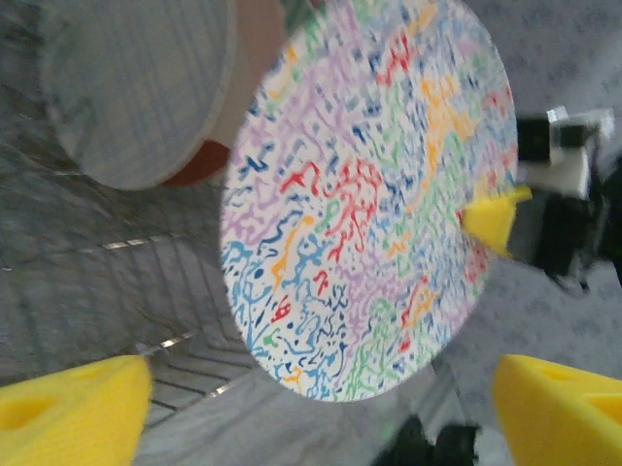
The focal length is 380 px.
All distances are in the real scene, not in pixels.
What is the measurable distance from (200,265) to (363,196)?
31.8 cm

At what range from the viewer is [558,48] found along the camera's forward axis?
2.240ft

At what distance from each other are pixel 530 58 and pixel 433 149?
2.058ft

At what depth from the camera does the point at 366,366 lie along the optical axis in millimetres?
259

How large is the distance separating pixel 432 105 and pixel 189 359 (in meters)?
0.36

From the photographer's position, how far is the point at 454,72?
0.24 m

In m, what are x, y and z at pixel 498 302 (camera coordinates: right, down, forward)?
(0.388, 0.147, 0.808)

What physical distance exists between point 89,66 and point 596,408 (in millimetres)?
451

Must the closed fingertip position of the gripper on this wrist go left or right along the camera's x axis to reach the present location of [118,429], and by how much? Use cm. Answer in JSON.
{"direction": "left", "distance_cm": 4.4}

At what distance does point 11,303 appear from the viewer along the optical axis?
1.066ft

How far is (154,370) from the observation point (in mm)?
395

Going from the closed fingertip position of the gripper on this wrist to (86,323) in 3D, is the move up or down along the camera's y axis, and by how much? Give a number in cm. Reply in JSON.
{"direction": "down", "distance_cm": 5.2}

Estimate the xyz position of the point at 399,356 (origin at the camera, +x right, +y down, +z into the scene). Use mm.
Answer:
(62, 91, 281)

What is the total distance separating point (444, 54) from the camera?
229 mm

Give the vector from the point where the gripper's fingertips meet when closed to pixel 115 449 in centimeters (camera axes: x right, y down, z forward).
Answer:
(-4.4, 1.1, -1.3)

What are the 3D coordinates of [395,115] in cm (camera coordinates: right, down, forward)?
(4.6, -6.8, 22.0)

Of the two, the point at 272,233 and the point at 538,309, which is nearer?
the point at 272,233

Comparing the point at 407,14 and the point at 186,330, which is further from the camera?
the point at 186,330

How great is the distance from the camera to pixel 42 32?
0.42 m

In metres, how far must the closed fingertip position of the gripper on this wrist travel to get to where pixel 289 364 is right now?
0.13

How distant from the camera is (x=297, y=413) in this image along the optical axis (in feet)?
1.69

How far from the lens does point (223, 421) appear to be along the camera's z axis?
17.01 inches

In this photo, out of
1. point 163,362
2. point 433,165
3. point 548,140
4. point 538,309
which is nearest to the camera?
point 433,165

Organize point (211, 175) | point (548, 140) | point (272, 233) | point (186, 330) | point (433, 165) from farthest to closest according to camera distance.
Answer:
1. point (186, 330)
2. point (211, 175)
3. point (548, 140)
4. point (433, 165)
5. point (272, 233)

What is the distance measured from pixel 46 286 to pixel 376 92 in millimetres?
339

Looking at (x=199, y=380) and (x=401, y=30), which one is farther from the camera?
(x=199, y=380)

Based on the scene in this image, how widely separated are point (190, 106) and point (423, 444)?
2.031 feet
